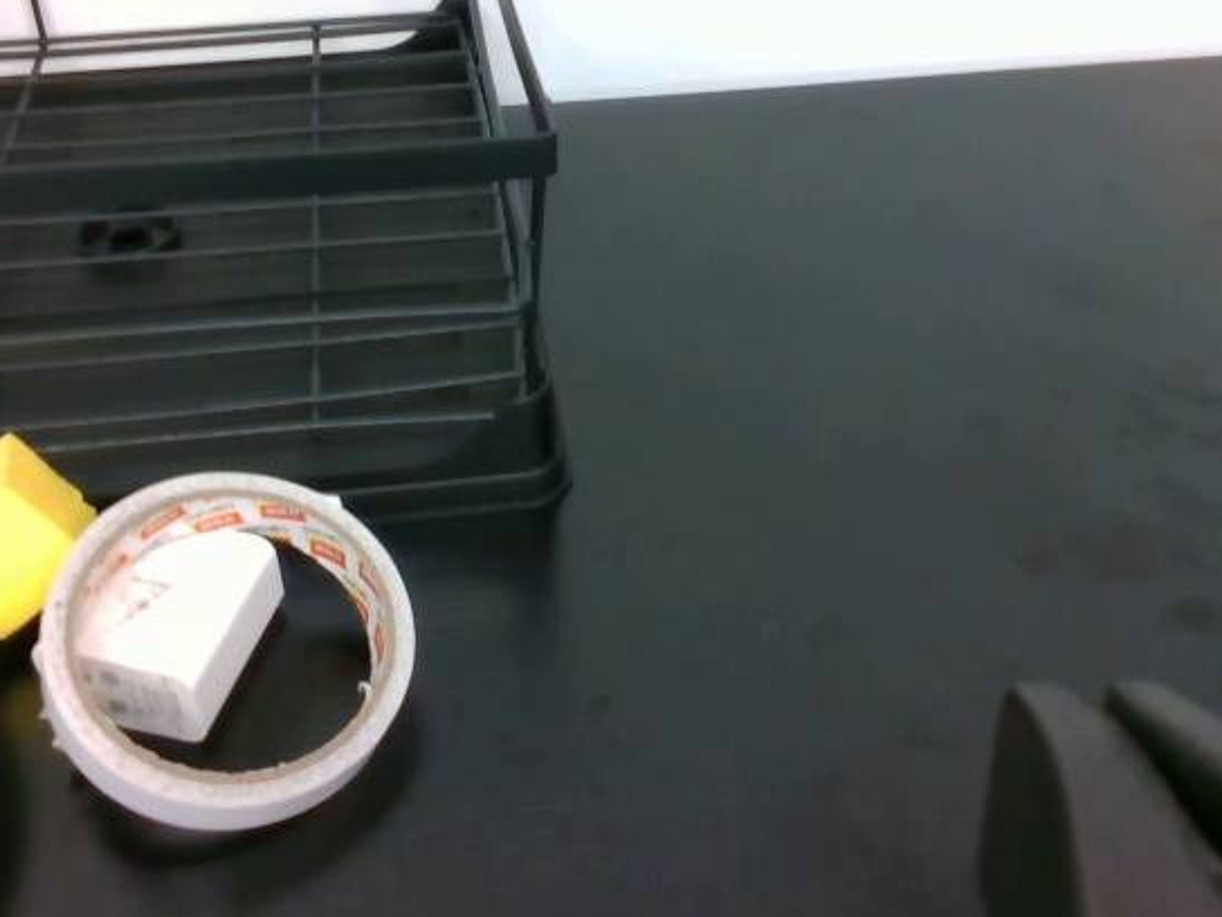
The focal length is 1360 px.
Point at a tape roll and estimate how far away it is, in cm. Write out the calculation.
Location: (187, 506)
Opposite edges: (49, 593), (398, 709)
Apparent size = √((398 - 49)² + (709 - 593)²) = 368 px
Actual size ≈ 9.8 cm
Depth = focal length × actual size / apparent size = 1360 × 9.8 / 368 = 36.2 cm
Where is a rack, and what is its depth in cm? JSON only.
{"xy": [162, 252], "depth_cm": 53.7}
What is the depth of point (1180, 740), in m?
0.10
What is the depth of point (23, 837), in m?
0.36
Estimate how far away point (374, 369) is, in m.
0.50
